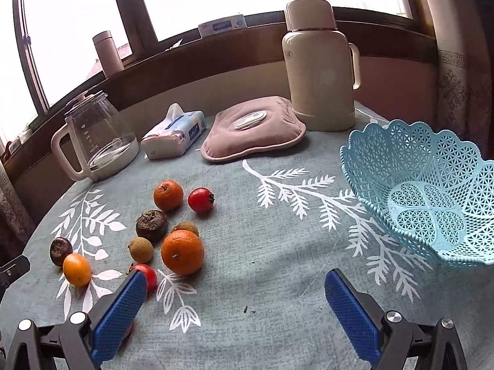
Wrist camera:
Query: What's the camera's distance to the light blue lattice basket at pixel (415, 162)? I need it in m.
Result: 0.201 meters.
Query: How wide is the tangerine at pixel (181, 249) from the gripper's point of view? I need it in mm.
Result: 37 millimeters.
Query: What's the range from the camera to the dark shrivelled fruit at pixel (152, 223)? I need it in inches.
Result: 9.3 inches.
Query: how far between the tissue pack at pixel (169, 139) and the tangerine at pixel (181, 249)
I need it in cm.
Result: 26.9 centimeters.
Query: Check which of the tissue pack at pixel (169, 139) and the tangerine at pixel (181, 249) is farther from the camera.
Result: The tissue pack.
